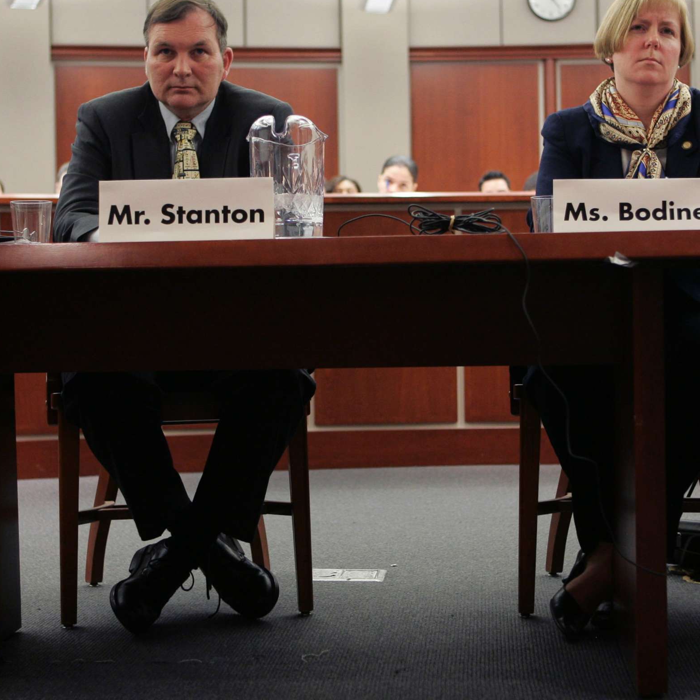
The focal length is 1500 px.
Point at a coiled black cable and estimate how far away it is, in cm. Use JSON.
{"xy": [440, 221], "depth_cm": 268.3}
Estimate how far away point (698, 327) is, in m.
2.911
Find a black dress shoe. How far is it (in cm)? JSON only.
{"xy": [148, 585], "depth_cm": 301.9}
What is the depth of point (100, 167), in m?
3.337
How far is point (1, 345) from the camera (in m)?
2.788
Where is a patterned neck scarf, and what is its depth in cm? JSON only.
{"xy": [634, 128], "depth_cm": 326.9}
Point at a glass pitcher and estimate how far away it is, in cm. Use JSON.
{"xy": [292, 171], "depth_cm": 276.6}
